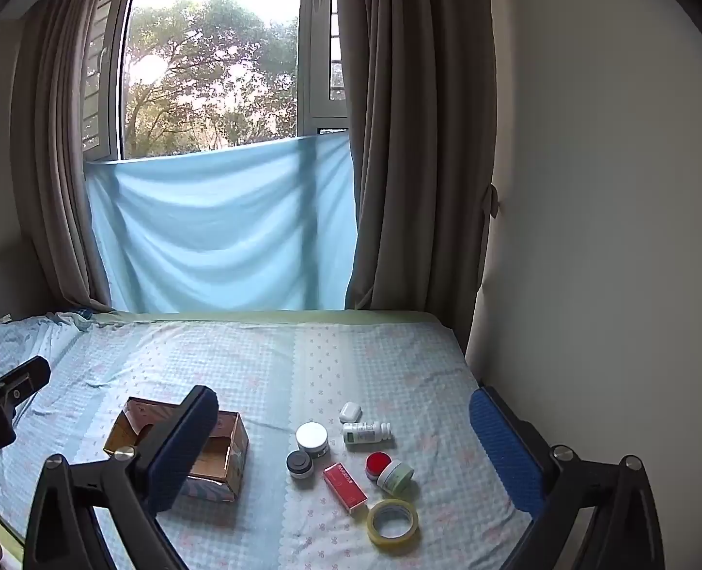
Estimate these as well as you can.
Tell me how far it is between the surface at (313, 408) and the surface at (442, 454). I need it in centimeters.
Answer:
33.5
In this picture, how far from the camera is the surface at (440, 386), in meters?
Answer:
0.756
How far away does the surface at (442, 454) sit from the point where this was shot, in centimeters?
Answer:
56.2
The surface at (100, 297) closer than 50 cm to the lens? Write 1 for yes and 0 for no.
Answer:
0
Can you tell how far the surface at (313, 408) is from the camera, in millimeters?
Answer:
696
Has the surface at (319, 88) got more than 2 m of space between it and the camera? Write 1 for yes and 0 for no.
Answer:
0
